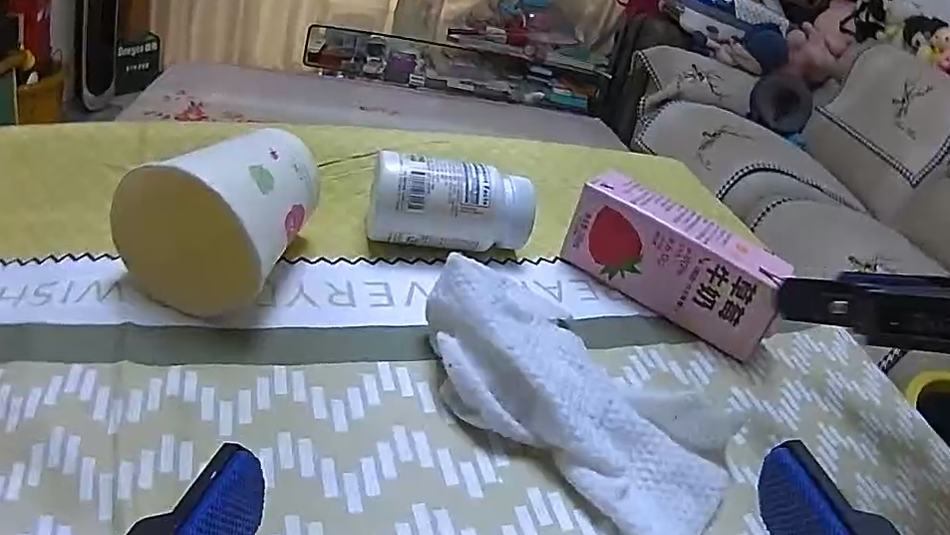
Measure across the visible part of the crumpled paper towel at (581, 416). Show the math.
Physical size ≈ 14.2 cm
Opposite edges: (429, 302), (714, 515)
Size in the image = √((714 − 429)² + (515 − 302)²) = 356 px
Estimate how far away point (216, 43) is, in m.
2.431
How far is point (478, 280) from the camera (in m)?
0.242
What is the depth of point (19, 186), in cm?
25.9
